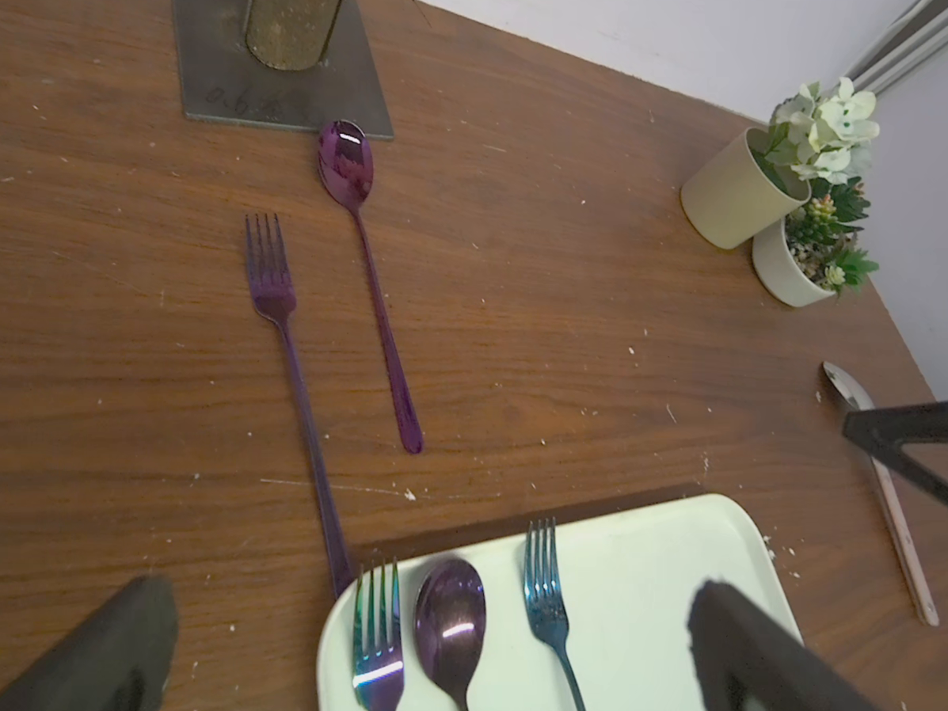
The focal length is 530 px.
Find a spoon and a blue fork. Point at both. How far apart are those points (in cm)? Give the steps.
Spoon: pixel (450, 606), depth ~ 26.1 cm
Blue fork: pixel (375, 625), depth ~ 25.3 cm
Difference across the image ~ 3.6 cm
Depth difference = 26.1 - 25.3 = 0.8 cm
Total distance = sqrt(difference across the image**2 + depth difference**2) = sqrt(3.6**2 + 0.8**2) = 3.7 cm
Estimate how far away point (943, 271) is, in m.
0.677
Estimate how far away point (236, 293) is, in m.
0.318
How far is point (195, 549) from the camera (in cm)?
24.8
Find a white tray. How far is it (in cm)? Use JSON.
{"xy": [640, 559], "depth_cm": 35.3}
